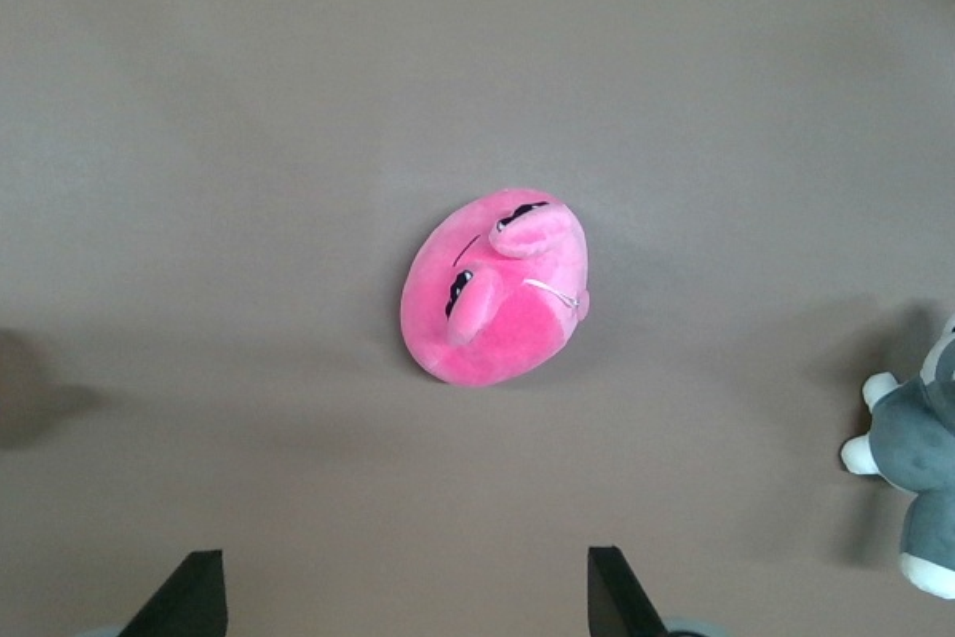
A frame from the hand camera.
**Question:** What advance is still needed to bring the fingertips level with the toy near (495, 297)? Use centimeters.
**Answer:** 30.5

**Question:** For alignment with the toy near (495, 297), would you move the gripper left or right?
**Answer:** right

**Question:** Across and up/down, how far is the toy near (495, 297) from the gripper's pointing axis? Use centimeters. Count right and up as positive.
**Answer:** 4.9, 5.1

